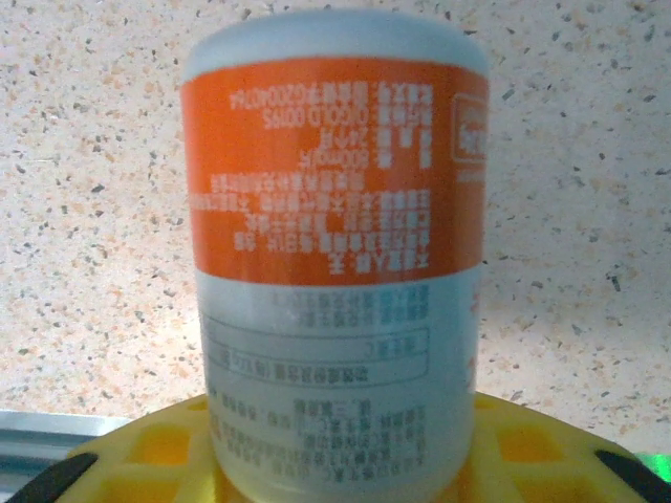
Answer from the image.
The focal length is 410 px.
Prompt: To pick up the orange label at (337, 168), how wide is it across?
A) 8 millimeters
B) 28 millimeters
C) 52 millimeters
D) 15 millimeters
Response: B

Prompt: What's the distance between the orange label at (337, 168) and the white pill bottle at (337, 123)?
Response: 5 millimeters.

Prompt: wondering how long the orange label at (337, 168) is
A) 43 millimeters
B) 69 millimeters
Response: A

